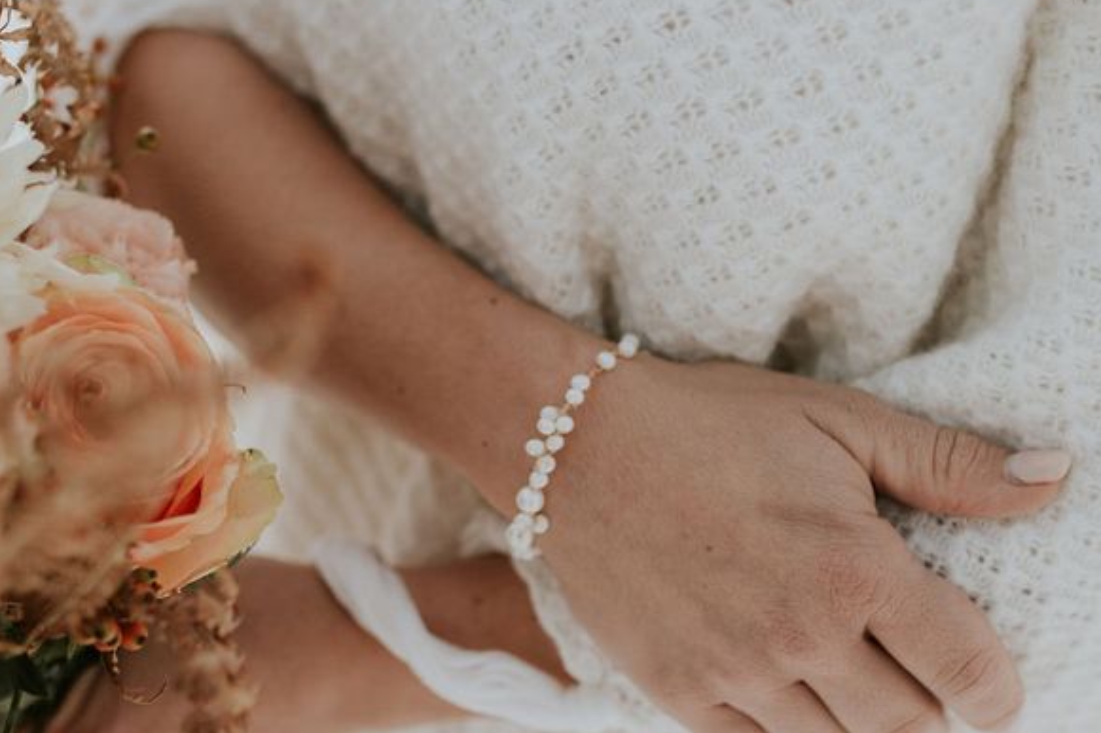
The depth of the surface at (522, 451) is 60.9 cm.
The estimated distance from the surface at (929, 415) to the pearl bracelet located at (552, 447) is 9.8 cm.
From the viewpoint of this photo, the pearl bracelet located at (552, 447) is 60.3 cm away.
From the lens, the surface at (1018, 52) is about 59.2 cm away.
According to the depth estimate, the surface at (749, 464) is 58.6 cm from the camera.
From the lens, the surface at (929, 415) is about 60.1 cm away.
